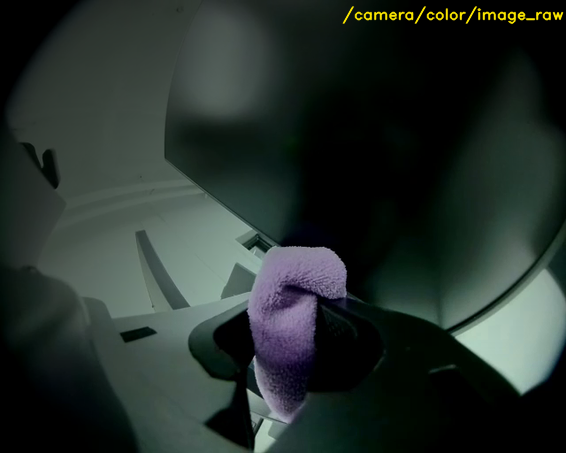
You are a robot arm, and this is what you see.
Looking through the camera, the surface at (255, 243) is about 277 cm away.
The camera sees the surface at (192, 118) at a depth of 6 cm.
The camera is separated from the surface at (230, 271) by 151 cm.
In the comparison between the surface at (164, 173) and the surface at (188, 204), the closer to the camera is the surface at (164, 173).
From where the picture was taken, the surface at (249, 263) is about 177 cm away.
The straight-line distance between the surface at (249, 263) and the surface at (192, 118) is 185 cm.
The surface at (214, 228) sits 194 cm from the camera.
